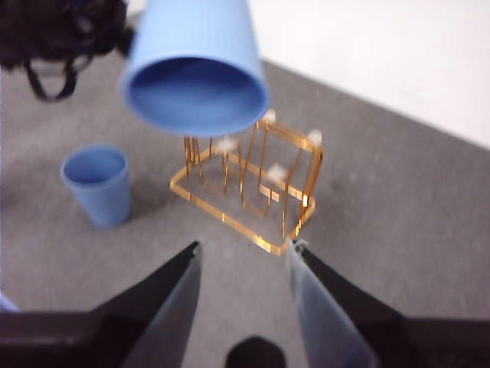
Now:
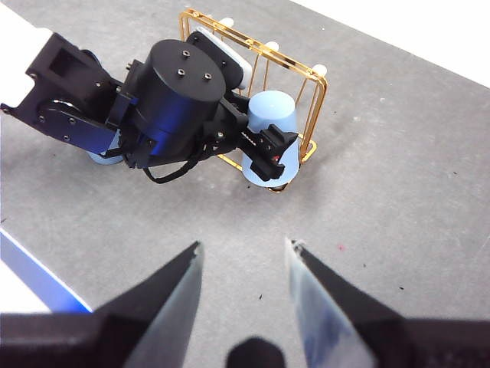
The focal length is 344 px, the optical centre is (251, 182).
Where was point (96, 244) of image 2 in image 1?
hidden
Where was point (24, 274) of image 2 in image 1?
hidden
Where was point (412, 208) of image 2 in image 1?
[415, 266]
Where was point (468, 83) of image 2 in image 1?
[459, 139]
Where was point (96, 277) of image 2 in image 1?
hidden
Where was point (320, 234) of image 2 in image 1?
hidden
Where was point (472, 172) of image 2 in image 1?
[472, 227]
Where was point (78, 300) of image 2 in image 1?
out of view
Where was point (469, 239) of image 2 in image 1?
[475, 296]
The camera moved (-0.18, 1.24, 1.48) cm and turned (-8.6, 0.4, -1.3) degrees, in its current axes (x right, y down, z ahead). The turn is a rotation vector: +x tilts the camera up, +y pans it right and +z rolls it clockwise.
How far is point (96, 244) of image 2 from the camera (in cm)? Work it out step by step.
Match in image 1: hidden, so can't triangulate
Estimated depth ≈ 44.1 cm
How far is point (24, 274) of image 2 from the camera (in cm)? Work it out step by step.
Match in image 1: hidden, so can't triangulate
Estimated depth ≈ 41.1 cm
